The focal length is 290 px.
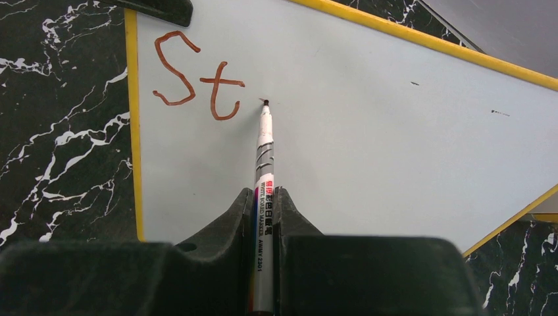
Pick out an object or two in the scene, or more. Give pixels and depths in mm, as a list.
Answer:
- marker (264, 141): 161 mm

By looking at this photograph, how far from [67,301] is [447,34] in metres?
0.61

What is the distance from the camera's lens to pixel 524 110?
0.657ft

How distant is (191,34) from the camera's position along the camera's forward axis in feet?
0.56

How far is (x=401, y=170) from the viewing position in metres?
0.24

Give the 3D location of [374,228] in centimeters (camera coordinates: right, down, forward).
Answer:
(10.0, 7.1, 30.1)

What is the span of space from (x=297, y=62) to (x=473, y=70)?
0.11m

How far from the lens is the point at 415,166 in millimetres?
239

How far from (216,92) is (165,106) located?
4.0cm

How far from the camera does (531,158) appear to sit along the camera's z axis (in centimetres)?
22.7

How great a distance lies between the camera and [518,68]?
18.2cm

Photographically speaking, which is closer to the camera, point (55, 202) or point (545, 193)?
point (545, 193)

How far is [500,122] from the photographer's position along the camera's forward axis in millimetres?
207

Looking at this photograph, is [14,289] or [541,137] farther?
[541,137]

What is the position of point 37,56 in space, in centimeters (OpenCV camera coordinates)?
(-27.8, -12.1, 32.5)

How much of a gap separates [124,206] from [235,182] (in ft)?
0.53

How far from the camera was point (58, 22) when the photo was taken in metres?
0.34

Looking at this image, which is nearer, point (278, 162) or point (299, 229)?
point (299, 229)
